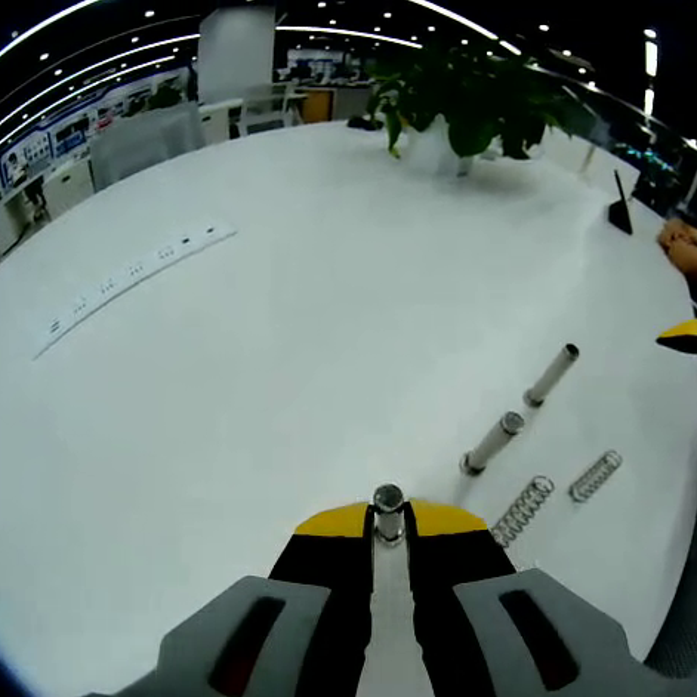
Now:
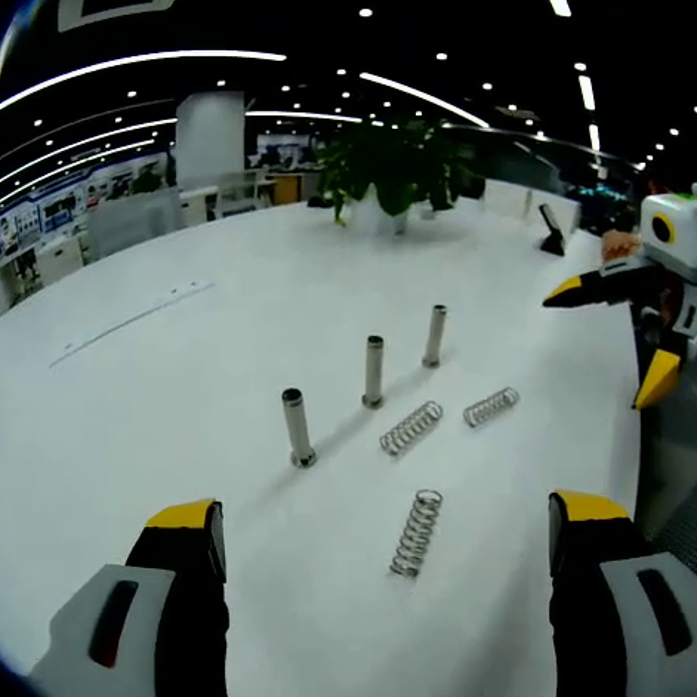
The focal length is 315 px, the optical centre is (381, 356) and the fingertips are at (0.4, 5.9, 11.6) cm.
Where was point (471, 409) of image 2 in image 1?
[580, 484]
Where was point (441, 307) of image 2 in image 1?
[572, 342]
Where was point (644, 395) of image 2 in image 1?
out of view
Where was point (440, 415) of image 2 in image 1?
[546, 488]
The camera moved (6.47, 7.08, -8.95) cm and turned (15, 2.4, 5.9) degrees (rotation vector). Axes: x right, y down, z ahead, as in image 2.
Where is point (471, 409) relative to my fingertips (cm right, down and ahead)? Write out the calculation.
In image 1: (580, 484)
Lens distortion: too large to triangulate
Estimated depth ≈ 23.5 cm
Right of the camera ≈ 7.0 cm
Down from the camera ≈ 4.1 cm
Offset = (right, down, depth) − fingertips = (7.0, 4.1, 23.5) − (0.4, 5.9, 11.6) = (6.6, -1.8, 11.9) cm
Between the fingers? no
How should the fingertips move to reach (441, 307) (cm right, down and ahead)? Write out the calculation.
In image 1: (572, 342)
Lens distortion: too large to triangulate
Estimated depth ≈ 26.6 cm
Right of the camera ≈ 5.2 cm
Down from the camera ≈ -4.3 cm
Offset = (right, down, depth) − fingertips = (5.2, -4.3, 26.6) − (0.4, 5.9, 11.6) = (4.8, -10.2, 15.0) cm
Between the fingers? no
